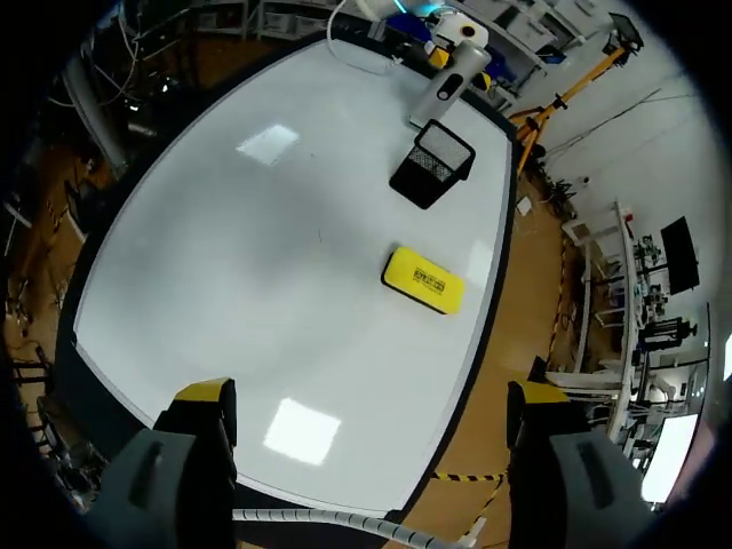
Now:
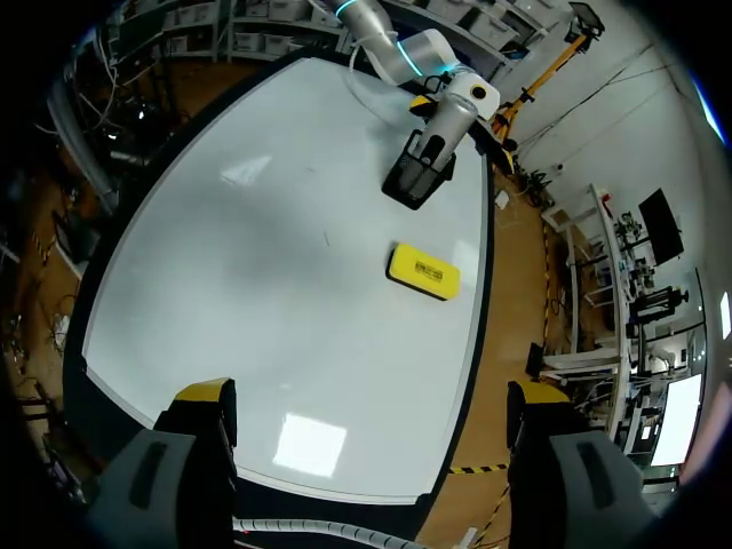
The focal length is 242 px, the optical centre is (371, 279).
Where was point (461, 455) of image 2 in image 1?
[448, 462]
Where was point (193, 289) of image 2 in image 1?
[181, 275]
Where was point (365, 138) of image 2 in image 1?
[377, 127]
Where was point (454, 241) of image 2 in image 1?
[463, 250]
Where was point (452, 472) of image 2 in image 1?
[437, 477]
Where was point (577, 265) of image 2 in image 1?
[591, 282]
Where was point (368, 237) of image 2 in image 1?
[369, 235]
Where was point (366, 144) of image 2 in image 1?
[378, 134]
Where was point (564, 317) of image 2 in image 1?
[572, 334]
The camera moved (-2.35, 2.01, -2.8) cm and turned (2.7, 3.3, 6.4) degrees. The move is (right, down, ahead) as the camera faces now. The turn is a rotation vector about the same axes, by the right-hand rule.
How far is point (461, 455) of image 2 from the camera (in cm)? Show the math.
Match in image 1: (448, 462)
Lens distortion: too large to triangulate
Depth by eye ≈ 108.1 cm
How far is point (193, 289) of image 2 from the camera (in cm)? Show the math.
Match in image 1: (181, 275)
Lens distortion: too large to triangulate
Depth by eye ≈ 24.6 cm
